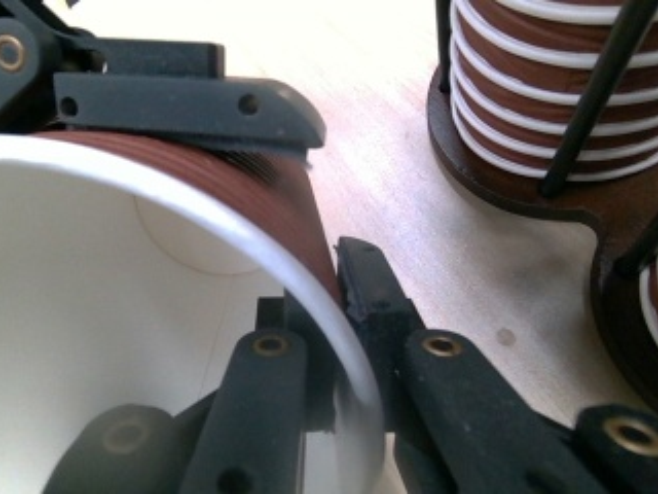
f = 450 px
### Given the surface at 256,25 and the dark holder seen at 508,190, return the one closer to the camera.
dark holder seen at 508,190

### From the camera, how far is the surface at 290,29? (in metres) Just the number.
0.26

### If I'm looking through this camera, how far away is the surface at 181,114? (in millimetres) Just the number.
68

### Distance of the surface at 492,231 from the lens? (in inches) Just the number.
7

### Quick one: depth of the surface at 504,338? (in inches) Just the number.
7

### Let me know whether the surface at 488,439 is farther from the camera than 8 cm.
no

